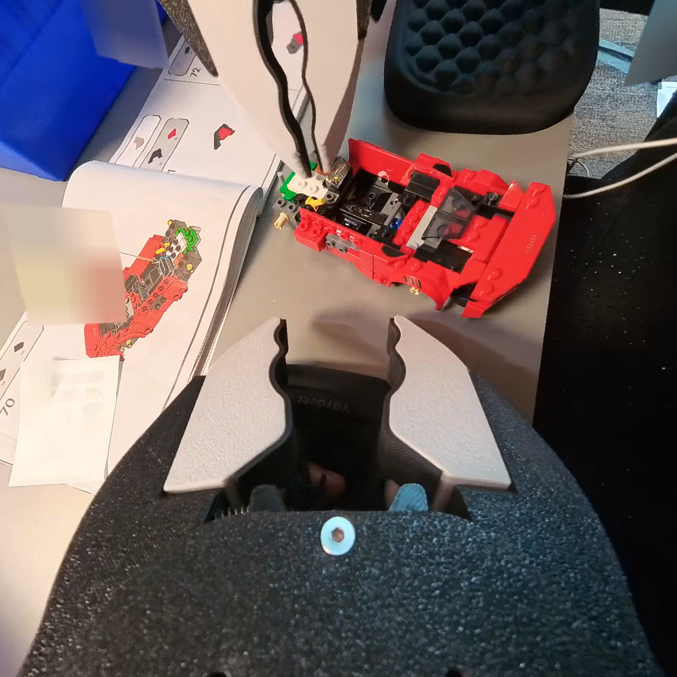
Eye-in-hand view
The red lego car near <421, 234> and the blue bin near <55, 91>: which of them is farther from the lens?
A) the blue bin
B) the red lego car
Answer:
A
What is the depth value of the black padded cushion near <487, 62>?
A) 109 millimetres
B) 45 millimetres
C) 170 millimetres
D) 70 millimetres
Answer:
C
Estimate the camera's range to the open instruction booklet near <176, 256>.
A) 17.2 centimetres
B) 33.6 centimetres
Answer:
A
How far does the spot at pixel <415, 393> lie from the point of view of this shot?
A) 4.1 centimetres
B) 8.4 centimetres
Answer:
B
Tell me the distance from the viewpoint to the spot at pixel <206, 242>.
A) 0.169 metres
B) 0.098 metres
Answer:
A
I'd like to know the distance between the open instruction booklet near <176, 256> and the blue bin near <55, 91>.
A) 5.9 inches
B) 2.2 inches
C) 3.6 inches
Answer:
A
